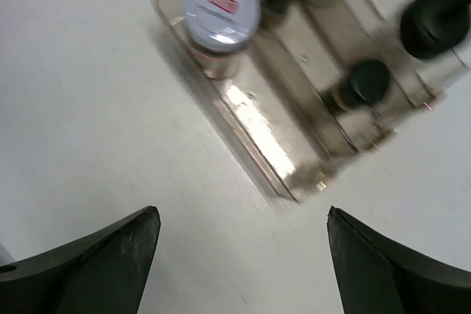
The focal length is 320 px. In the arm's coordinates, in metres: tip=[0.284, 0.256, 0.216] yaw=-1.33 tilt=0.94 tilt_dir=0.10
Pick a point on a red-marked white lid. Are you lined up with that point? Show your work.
Red-marked white lid: pixel (220, 8)
Spot straight below the gripper: (215, 201)
Offset right in the picture ≈ -0.004 m
Offset up in the picture ≈ 0.156 m
Picture right, in the arm's axes = (cos(yaw), sin(yaw)) = (cos(-1.33), sin(-1.33)) = (0.238, -0.971)
Picture up, in the arm's axes = (-sin(yaw), cos(yaw)) = (0.971, 0.238)
Move = offset right · picture right + offset up · picture up = -0.004 · (0.238, -0.971) + 0.156 · (0.971, 0.238) = (0.151, 0.041) m
New position = tip + move = (0.284, 0.256) + (0.151, 0.041) = (0.435, 0.297) m
Distance to move = √(0.151² + 0.041²) = 0.156 m
Lined up (within 0.02 m)? 0.156 ≥ 0.02, so no
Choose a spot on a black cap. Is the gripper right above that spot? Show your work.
Black cap: pixel (366, 85)
Spot straight below the gripper: (215, 201)
Offset right in the picture ≈ 0.117 m
Offset up in the picture ≈ 0.100 m
Picture right, in the arm's axes = (cos(yaw), sin(yaw)) = (cos(-1.33), sin(-1.33)) = (0.238, -0.971)
Picture up, in the arm's axes = (-sin(yaw), cos(yaw)) = (0.971, 0.238)
Move = offset right · picture right + offset up · picture up = 0.117 · (0.238, -0.971) + 0.100 · (0.971, 0.238) = (0.125, -0.090) m
New position = tip + move = (0.284, 0.256) + (0.125, -0.090) = (0.409, 0.166) m
Distance to move = √(0.125² + (-0.090)²) = 0.154 m
Lined up (within 0.02 m)? 0.154 ≥ 0.02, so no
